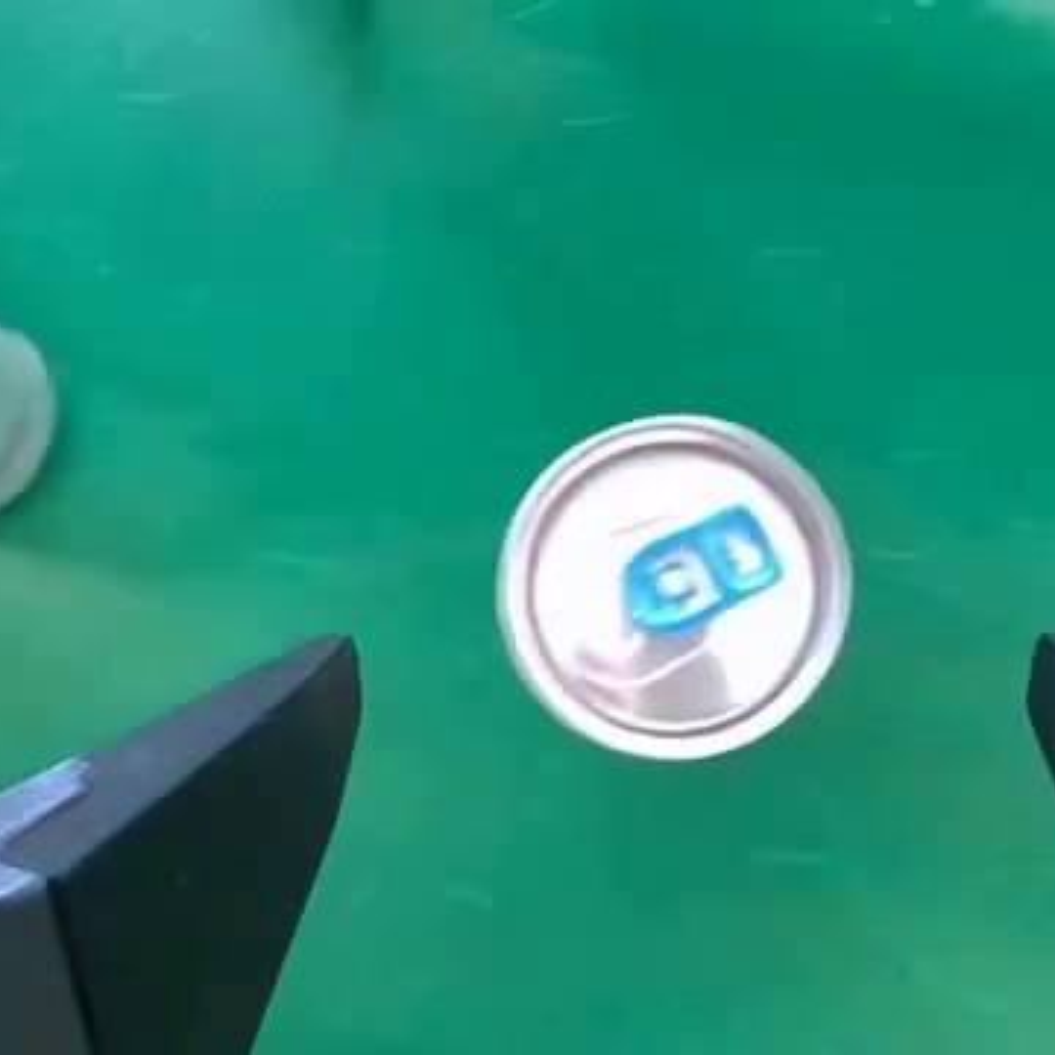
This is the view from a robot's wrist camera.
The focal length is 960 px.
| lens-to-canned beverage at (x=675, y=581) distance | 5.8 in. |
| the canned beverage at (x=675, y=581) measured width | 2.1 in. |
